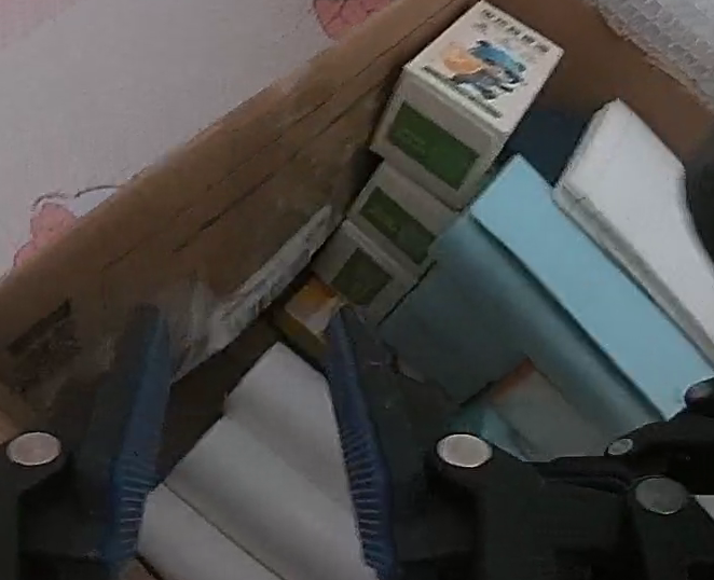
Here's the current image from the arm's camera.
What distance separates the spot at pixel <179, 98> from the camera? 16.5 inches
How much distance separates the camera from the spot at pixel <164, 37>? 17.2 inches
Which is at a greater distance from the camera, the spot at pixel <529, 401> or the spot at pixel <7, 199>? The spot at pixel <7, 199>
